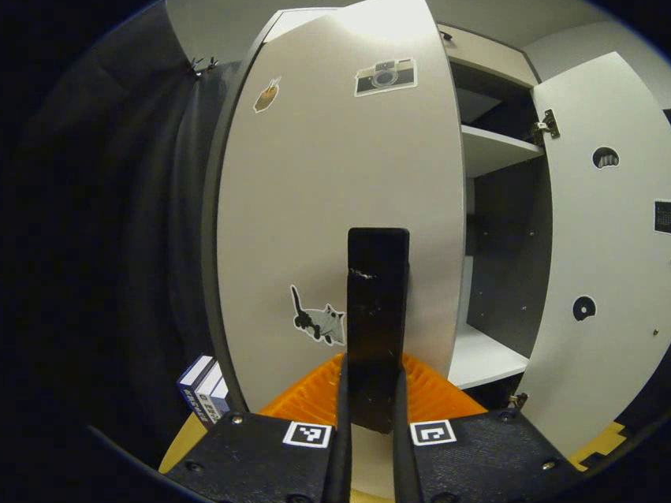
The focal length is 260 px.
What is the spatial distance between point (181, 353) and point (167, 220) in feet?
1.639

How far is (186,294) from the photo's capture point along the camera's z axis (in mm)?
695

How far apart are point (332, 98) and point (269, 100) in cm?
5.7

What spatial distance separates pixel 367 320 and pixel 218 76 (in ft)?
3.362

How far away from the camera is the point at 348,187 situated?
150mm

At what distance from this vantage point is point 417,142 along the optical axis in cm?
13.9

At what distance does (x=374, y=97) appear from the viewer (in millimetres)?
145

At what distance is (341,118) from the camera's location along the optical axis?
14.9cm

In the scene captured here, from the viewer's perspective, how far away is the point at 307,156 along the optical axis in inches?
6.20

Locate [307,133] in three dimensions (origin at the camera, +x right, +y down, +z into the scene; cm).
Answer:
(-2.2, -9.2, 15.7)

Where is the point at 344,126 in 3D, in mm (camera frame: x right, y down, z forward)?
(4, -94, 149)

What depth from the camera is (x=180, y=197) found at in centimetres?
66.5

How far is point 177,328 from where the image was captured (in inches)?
27.14

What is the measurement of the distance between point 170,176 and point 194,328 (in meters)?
0.547

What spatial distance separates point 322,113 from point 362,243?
0.383 feet

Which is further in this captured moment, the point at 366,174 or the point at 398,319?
the point at 366,174

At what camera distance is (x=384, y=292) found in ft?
0.344

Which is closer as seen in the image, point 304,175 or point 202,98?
point 304,175

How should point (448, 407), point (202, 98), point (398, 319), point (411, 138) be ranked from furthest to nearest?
point (202, 98), point (411, 138), point (398, 319), point (448, 407)

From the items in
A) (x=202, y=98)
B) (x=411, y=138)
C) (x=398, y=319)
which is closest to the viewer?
(x=398, y=319)

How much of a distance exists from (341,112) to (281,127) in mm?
46

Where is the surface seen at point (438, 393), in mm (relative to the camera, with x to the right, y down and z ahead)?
(41, 69, 84)

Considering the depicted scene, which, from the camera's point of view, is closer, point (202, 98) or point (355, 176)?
point (355, 176)
